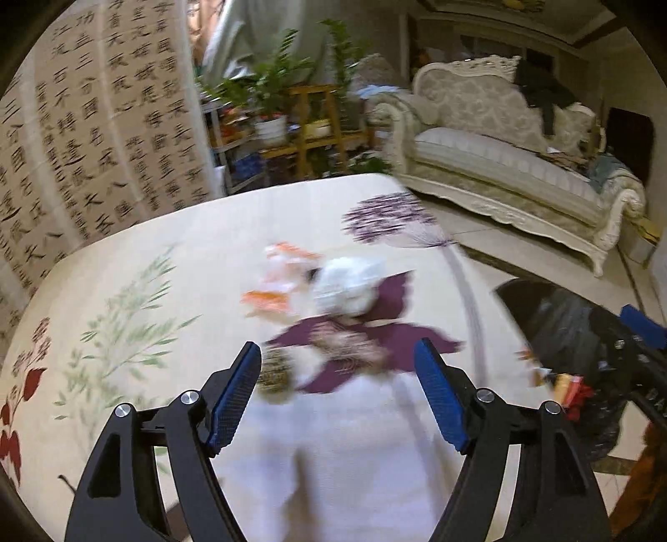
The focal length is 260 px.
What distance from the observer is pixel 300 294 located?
209 millimetres

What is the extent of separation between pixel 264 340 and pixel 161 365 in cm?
9.3

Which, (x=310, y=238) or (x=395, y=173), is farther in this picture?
(x=395, y=173)

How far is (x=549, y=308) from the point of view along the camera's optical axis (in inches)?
11.51

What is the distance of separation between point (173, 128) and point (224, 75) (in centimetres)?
42.4

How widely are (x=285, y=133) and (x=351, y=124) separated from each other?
352 millimetres

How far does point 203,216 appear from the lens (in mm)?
332

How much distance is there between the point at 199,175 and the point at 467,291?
1.042 meters

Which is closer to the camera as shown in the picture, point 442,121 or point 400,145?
point 400,145

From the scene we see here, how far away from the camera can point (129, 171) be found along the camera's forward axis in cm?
60.8

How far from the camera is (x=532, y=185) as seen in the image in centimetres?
101.0

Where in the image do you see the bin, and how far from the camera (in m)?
(555, 317), 0.285 m

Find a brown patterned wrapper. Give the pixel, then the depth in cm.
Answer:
(346, 346), 15.8 cm

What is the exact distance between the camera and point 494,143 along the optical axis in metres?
1.152

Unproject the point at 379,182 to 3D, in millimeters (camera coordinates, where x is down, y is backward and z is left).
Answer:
(-145, -359, -63)

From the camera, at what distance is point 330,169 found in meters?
1.290

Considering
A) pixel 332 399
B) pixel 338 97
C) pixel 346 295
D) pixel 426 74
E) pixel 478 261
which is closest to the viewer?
pixel 332 399

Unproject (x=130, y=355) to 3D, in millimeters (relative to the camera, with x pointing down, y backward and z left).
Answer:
(67, -167, 185)

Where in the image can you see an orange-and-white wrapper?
[279, 279]

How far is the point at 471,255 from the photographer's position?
3.897ft

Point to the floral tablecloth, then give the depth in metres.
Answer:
(138, 250), 0.289 metres

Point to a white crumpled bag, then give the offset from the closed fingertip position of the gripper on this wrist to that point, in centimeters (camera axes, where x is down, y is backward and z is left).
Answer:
[350,287], offset (-3.0, -4.0, -1.0)
